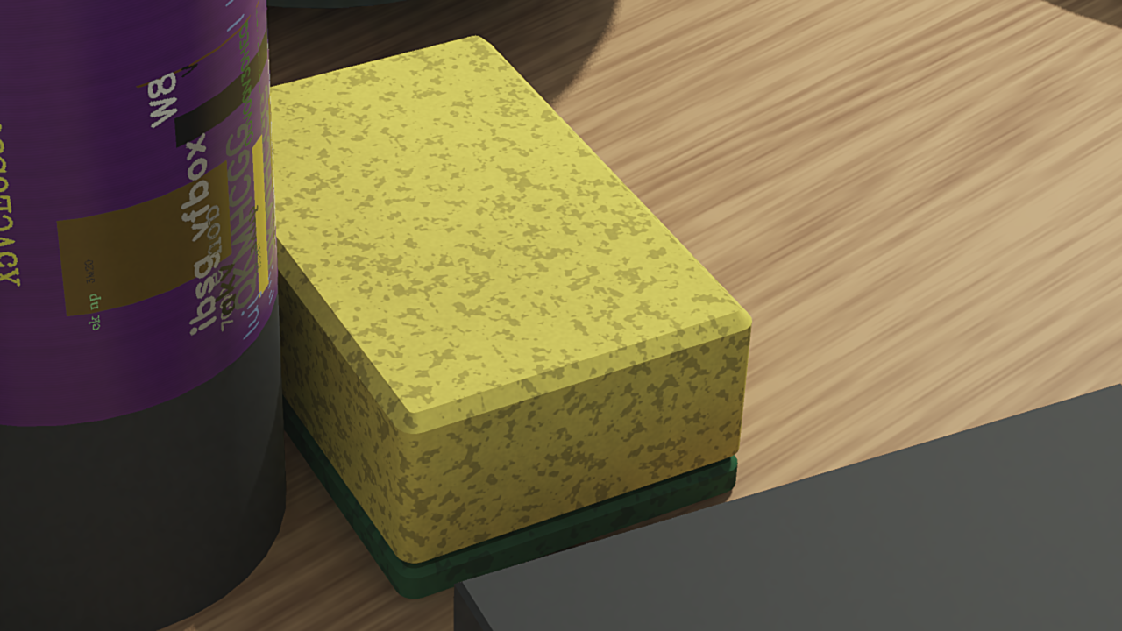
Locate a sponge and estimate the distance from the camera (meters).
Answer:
(486,322), 0.363 meters

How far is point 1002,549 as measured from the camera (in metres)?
0.342

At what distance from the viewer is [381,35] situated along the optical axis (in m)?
0.486

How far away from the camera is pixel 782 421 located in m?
0.400

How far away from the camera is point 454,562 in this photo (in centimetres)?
36.5

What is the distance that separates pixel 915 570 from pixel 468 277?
0.079 meters

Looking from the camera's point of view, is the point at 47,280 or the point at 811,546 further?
the point at 811,546

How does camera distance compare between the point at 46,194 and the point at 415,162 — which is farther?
the point at 415,162

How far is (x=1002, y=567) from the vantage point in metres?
0.339

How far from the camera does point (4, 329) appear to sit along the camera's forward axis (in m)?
0.322

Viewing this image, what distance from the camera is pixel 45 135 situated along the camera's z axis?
1.002 ft

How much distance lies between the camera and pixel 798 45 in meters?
0.488

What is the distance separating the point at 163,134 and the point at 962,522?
11.8 cm

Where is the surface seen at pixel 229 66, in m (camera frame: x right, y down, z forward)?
(-0.041, -0.031, 0.318)

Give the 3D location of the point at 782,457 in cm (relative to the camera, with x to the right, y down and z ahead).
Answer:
(3.4, 2.2, 39.4)

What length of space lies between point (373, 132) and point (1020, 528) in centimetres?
12.0

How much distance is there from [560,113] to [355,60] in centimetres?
4.1
